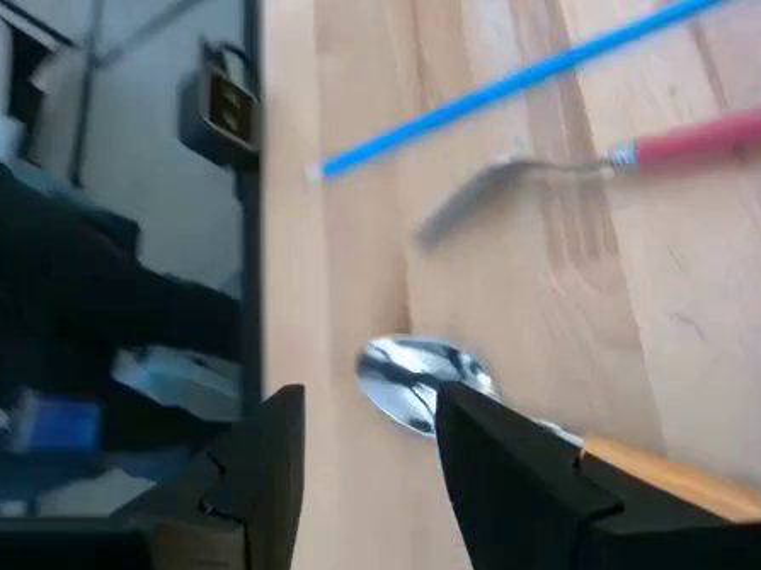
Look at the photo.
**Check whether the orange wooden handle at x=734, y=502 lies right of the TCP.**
Yes

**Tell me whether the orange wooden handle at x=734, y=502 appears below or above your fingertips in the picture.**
Below

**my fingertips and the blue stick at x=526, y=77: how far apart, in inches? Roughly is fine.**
8

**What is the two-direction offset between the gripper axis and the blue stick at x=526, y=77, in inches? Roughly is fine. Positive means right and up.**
3, 3

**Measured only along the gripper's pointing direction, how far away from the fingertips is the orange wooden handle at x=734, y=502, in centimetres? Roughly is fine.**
5

